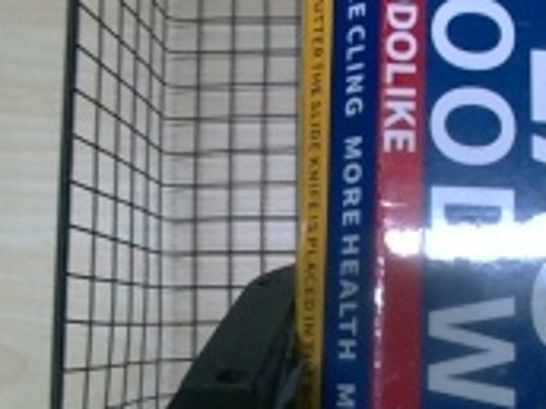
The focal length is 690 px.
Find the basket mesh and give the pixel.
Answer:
[176, 128]

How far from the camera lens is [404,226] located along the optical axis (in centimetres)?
7.0

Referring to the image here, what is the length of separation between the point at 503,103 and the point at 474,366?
1.12 inches

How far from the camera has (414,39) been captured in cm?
7.5

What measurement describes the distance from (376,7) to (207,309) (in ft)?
0.660

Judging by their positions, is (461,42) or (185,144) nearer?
(461,42)

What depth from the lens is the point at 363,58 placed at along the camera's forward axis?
0.249 ft

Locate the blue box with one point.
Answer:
(541, 271)

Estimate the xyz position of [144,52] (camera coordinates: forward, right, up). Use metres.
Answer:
(0.287, -0.047, 0.058)

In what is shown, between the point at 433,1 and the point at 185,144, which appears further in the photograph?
the point at 185,144

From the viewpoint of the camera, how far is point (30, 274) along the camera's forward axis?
283 mm

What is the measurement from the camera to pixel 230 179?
27.3 centimetres

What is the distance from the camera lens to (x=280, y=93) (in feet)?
0.905

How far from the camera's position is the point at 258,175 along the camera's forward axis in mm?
271

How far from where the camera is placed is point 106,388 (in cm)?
26.5

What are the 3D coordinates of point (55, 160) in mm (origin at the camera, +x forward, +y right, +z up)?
(288, -80, 16)

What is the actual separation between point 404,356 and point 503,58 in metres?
0.034

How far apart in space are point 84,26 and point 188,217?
0.086m
